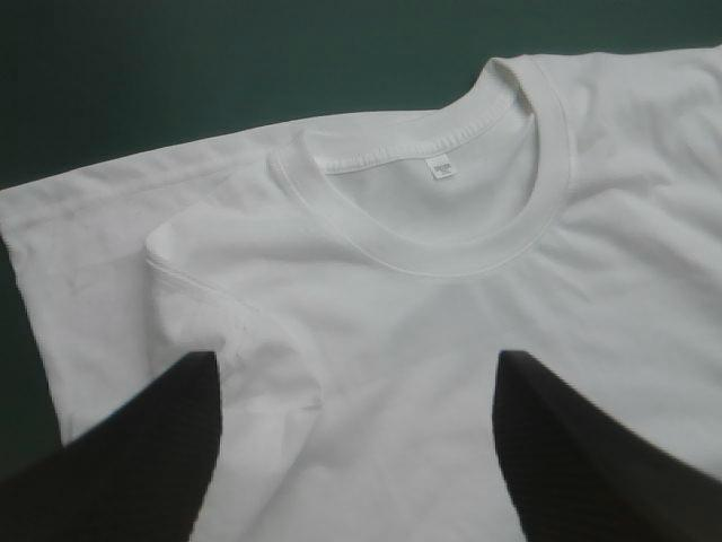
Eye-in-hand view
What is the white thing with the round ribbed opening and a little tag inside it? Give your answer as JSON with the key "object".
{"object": "T-shirt"}
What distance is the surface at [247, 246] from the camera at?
320mm
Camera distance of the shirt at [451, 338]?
323mm
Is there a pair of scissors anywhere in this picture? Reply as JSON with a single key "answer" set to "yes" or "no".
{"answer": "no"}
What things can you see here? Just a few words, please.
White T-shirt, dark green surface, two dark gripper fingers
